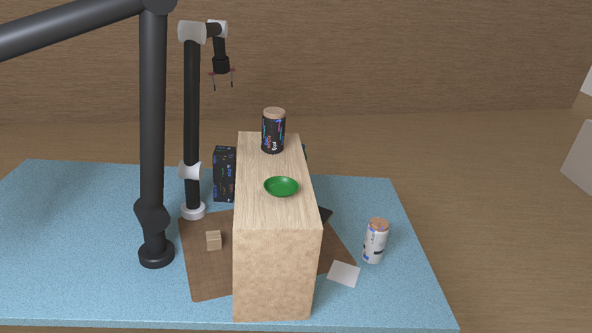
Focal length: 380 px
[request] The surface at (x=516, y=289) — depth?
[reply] About 79.9 inches
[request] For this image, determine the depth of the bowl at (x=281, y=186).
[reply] About 37.8 inches
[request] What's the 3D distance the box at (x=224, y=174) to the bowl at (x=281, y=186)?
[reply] About 16.8 inches
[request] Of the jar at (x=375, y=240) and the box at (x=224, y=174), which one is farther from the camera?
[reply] The box
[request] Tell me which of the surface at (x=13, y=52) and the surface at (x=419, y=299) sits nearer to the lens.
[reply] The surface at (x=13, y=52)
